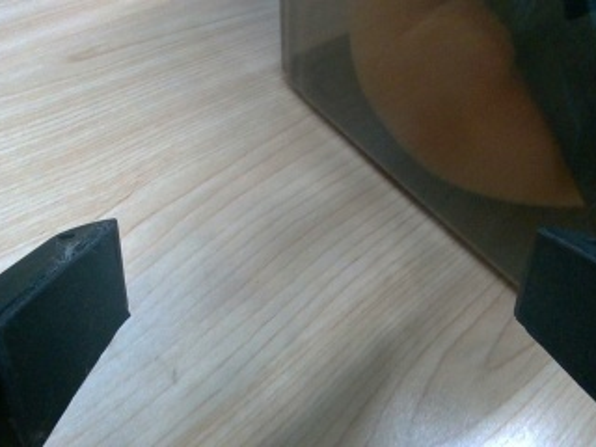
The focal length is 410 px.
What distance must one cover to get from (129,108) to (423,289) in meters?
0.152

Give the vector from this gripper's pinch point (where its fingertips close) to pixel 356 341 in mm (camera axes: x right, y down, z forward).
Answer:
(15, 33, 26)

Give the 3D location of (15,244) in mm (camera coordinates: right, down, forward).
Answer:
(-104, 8, 145)

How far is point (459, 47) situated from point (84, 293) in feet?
0.353

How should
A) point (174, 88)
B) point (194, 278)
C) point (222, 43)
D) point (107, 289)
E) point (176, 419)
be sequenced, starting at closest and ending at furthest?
point (107, 289) → point (176, 419) → point (194, 278) → point (174, 88) → point (222, 43)

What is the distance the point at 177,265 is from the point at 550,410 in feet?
0.445

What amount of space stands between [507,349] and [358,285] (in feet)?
0.184

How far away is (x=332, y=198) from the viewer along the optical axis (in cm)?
17.1

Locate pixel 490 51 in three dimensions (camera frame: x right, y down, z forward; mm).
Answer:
(48, -43, 101)

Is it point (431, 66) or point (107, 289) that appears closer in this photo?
point (107, 289)

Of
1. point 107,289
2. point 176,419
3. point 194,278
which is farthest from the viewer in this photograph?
point 194,278

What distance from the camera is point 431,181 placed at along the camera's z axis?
0.525 feet

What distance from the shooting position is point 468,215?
6.06 inches

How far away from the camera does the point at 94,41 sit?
0.684 feet

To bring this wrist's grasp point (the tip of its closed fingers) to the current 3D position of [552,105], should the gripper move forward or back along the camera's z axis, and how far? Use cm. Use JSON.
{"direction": "back", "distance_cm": 1.7}

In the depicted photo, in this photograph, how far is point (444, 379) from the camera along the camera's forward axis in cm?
13.7

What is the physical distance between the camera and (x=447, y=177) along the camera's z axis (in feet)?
0.500

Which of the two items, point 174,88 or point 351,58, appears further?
point 174,88

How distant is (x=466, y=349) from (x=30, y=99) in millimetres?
213

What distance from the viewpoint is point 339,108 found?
18.1 cm

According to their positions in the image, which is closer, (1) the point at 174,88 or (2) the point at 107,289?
(2) the point at 107,289

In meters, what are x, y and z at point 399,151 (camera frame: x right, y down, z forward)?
(0.041, -0.029, 0.165)

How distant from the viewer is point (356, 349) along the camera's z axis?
13.9 cm

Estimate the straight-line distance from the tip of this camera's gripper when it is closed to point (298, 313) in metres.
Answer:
0.038

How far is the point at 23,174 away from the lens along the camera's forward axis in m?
0.161

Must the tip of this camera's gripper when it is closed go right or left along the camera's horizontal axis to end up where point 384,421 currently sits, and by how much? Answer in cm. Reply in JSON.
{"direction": "right", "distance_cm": 2.2}

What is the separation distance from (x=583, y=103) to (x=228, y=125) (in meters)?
0.136
